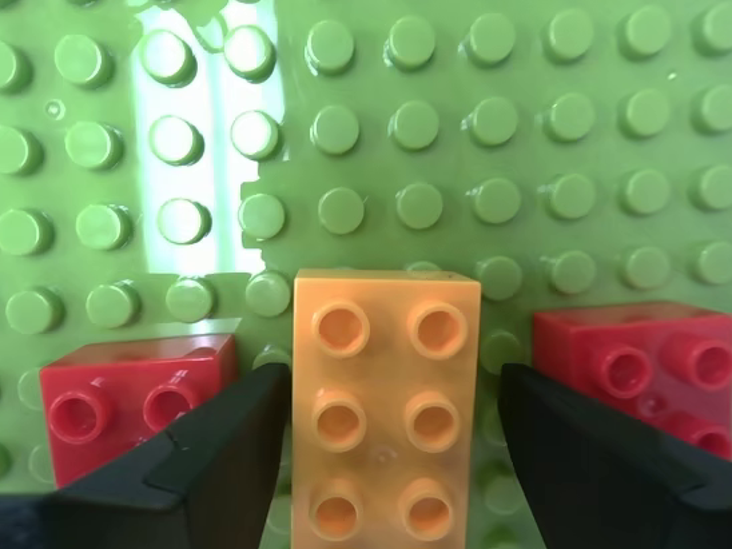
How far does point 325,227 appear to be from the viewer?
4.22 inches

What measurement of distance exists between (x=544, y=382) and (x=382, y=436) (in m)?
0.030

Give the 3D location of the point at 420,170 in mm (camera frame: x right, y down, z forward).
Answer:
(11, -21, 108)

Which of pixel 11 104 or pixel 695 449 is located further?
pixel 11 104

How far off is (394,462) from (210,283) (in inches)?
2.01

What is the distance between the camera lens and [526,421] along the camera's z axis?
92 millimetres

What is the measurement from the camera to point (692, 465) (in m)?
0.064

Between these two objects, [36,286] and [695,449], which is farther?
[36,286]

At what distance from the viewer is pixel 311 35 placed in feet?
0.336

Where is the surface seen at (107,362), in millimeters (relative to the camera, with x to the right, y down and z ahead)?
(-47, 16, 95)

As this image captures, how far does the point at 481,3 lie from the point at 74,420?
111 mm

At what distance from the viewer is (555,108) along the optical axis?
0.107 metres

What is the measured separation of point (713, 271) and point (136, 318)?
12.2cm

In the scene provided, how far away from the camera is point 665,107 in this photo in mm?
109

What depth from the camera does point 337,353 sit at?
88mm

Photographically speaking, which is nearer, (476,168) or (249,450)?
(249,450)

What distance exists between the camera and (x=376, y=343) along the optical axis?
0.300 feet

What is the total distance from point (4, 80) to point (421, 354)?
9.4 centimetres

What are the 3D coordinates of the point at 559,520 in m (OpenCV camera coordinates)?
(0.030, 0.039, 0.082)

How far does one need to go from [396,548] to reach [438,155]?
76 mm

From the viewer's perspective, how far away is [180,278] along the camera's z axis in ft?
0.351
